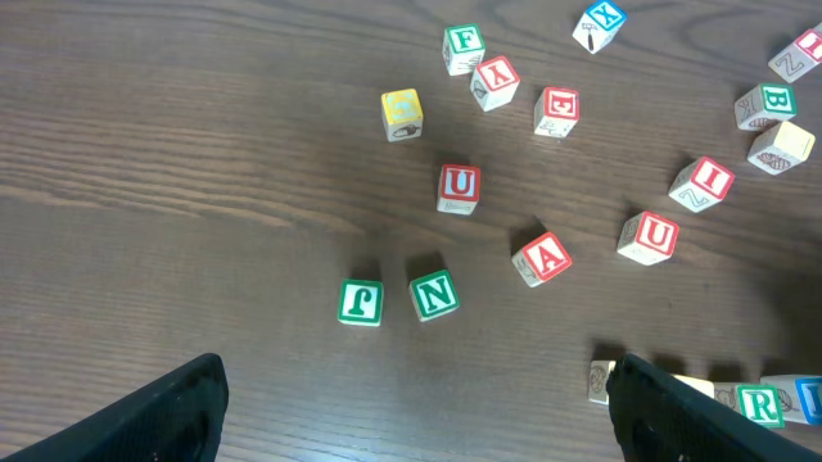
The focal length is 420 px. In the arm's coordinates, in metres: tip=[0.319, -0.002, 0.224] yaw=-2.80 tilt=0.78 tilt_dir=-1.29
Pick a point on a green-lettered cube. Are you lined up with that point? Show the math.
Green-lettered cube: pixel (361, 294)
Spot straight below the gripper: (391, 373)
Gap right in the image ≈ -0.023 m
Gap up in the image ≈ 0.054 m
Image right, in the arm's axes = (cos(yaw), sin(yaw)) = (cos(-2.80), sin(-2.80)) = (-0.942, -0.335)
Image up, in the arm's axes = (-sin(yaw), cos(yaw)) = (0.335, -0.942)
Move = gap right × image right + gap up × image up = -0.023 × (-0.942, -0.335) + 0.054 × (0.335, -0.942) = (0.040, -0.043) m
Goal = tip + move = (0.319, -0.002) + (0.040, -0.043) = (0.359, -0.045) m
Distance to move = √(0.040² + (-0.043)²) = 0.059 m
Lined up (within 0.02 m)? 0.059 ≥ 0.02, so no
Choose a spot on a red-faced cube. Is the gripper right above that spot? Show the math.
Red-faced cube: pixel (541, 261)
Spot straight below the gripper: (391, 373)
Gap right in the image ≈ 0.111 m
Gap up in the image ≈ 0.082 m
Image right, in the arm's axes = (cos(yaw), sin(yaw)) = (cos(-2.80), sin(-2.80)) = (-0.942, -0.335)
Image up, in the arm's axes = (-sin(yaw), cos(yaw)) = (0.335, -0.942)
Move = gap right × image right + gap up × image up = 0.111 × (-0.942, -0.335) + 0.082 × (0.335, -0.942) = (-0.077, -0.114) m
Goal = tip + move = (0.319, -0.002) + (-0.077, -0.114) = (0.242, -0.116) m
Distance to move = √((-0.077)² + (-0.114)²) = 0.138 m
Lined up (within 0.02 m)? 0.138 ≥ 0.02, so no
